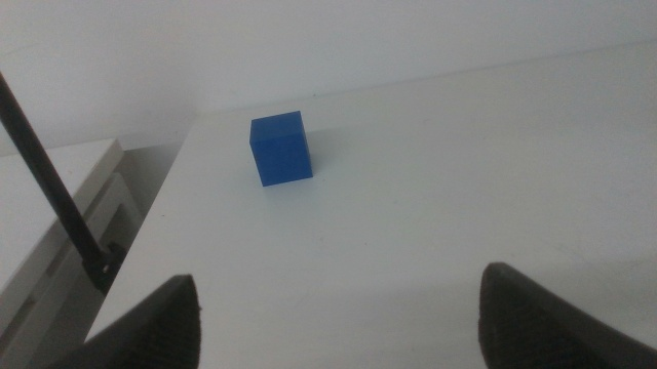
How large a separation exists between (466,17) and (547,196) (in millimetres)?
295

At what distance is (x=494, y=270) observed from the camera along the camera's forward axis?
111mm

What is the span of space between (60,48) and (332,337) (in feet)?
1.743

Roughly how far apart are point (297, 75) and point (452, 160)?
10.43 inches

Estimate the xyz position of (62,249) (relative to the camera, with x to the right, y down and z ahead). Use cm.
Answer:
(-27.1, 6.3, 46.6)

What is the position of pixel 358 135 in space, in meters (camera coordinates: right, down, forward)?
(0.028, -0.057, 0.512)

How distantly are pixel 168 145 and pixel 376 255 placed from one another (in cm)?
43.4

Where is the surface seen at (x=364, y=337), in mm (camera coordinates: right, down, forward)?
(19, 91, 281)

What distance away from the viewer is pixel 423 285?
1.011 feet

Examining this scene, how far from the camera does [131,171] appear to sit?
69.0 cm

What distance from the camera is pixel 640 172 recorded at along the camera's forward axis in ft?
1.210

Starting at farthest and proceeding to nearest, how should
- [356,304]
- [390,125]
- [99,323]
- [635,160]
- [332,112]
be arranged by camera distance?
[332,112], [390,125], [635,160], [99,323], [356,304]

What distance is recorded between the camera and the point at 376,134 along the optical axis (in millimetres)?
507

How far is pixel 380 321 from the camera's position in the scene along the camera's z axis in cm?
29.0

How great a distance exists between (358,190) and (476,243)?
0.405 ft

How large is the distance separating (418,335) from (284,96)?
423mm

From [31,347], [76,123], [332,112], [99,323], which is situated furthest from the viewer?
[76,123]

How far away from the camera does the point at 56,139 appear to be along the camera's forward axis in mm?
662

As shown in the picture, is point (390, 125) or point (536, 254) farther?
point (390, 125)

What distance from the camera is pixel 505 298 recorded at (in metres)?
0.101

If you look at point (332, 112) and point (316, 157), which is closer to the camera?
point (316, 157)

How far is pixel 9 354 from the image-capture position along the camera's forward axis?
15.23 inches

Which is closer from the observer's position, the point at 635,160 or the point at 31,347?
the point at 635,160
